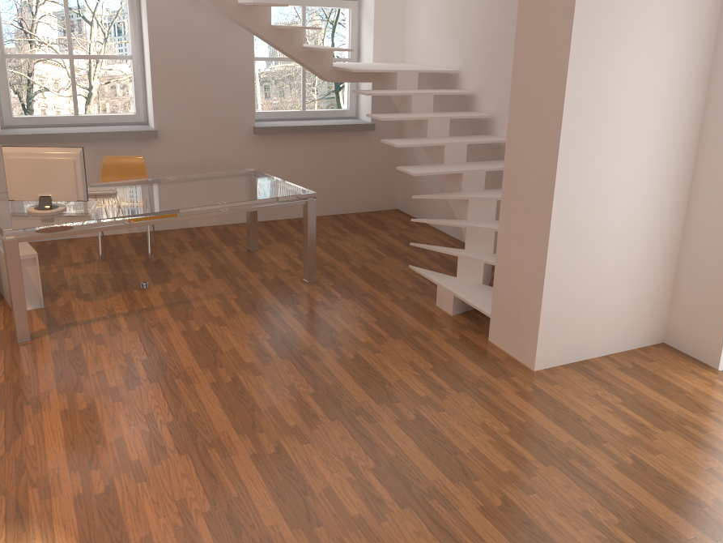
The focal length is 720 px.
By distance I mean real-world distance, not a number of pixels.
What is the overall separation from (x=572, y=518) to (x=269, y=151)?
17.1 ft

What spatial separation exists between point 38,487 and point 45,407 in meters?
0.74

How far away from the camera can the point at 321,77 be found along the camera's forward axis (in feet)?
22.3

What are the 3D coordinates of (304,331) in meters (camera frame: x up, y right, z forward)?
(-0.41, -0.39, 4.96)

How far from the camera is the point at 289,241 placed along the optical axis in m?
6.98

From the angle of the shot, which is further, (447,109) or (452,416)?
(447,109)

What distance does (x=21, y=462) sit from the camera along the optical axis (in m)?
3.46

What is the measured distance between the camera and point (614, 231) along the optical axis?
440 centimetres

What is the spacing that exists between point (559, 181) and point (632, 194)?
1.97 feet

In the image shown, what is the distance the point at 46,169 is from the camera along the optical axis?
4.87 m

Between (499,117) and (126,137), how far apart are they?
11.3 feet

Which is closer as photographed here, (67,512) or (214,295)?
(67,512)

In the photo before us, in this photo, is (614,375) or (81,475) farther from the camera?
(614,375)

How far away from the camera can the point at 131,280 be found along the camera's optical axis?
582 cm

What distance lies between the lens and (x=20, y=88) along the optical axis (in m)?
8.16

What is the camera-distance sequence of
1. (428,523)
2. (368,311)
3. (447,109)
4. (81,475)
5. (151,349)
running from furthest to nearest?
(447,109)
(368,311)
(151,349)
(81,475)
(428,523)

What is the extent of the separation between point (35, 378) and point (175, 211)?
1439 mm

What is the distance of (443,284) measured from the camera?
5398mm

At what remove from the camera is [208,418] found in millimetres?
3865

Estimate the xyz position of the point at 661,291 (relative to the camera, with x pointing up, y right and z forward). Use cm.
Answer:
(-13, 201, 476)

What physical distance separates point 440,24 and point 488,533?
5319mm

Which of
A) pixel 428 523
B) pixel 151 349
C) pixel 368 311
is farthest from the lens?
pixel 368 311

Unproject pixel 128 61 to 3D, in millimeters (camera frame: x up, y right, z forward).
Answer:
(2479, -2760, 8541)
